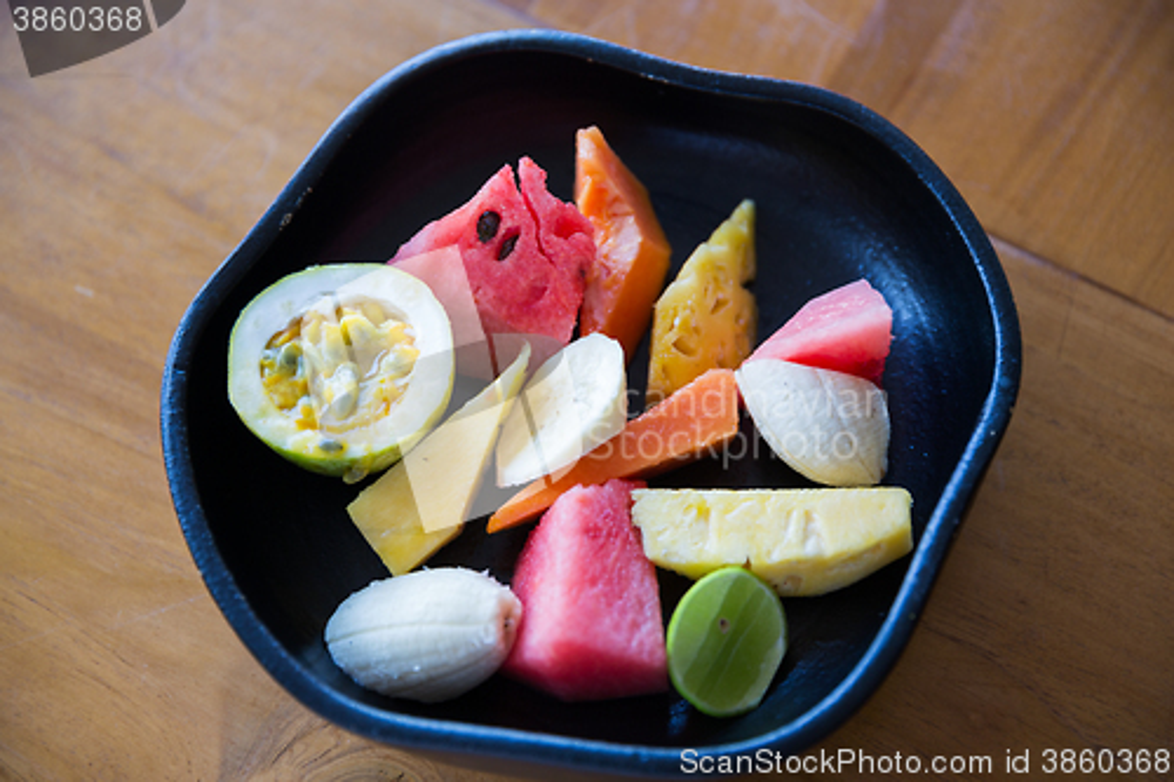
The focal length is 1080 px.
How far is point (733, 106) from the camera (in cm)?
36.5
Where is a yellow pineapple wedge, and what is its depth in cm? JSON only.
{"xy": [776, 531], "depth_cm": 31.1}
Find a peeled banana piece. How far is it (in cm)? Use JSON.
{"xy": [426, 632], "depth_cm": 29.4}
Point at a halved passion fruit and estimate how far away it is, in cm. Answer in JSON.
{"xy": [341, 367], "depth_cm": 32.0}
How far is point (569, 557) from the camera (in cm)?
30.7
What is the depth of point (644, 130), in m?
0.38
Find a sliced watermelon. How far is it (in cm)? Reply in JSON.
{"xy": [588, 602], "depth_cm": 30.2}
